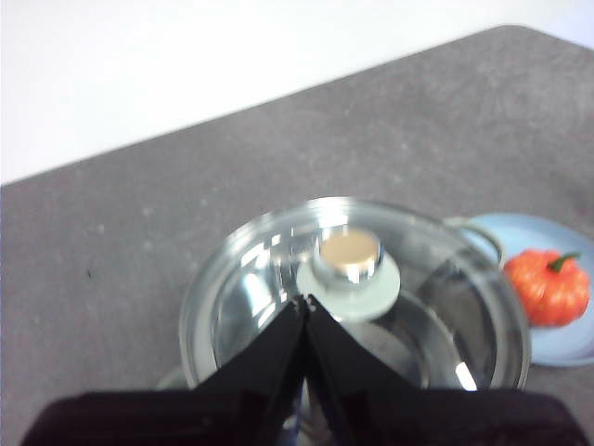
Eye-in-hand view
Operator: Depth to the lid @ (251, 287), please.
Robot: 0.361 metres
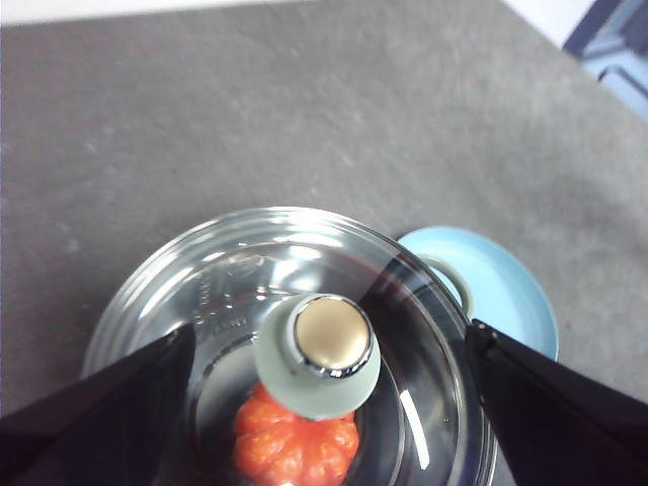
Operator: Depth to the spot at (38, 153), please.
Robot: 0.470 metres
